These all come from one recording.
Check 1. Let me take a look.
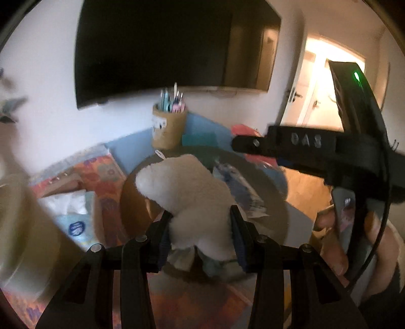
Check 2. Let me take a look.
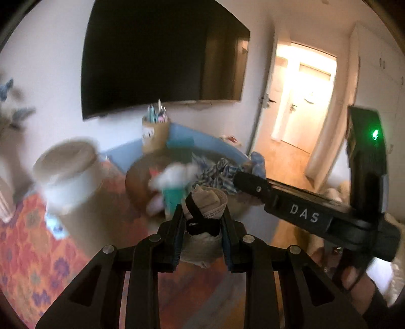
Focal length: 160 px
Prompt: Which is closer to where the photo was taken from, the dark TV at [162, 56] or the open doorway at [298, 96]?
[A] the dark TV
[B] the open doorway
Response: A

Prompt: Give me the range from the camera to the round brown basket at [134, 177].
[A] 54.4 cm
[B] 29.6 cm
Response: B

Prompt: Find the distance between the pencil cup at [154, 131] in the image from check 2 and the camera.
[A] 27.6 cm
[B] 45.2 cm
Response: B

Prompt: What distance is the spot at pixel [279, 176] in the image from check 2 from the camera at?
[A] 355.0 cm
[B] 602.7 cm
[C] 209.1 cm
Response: C

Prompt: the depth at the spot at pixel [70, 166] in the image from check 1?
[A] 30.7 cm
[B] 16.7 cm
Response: A

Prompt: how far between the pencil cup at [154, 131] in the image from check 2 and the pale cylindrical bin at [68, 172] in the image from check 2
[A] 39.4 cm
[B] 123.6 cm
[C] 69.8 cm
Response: A

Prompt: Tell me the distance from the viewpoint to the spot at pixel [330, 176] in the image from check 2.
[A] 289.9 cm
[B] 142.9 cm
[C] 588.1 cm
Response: B

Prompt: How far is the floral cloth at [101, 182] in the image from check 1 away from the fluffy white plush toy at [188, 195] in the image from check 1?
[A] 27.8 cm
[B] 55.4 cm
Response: A

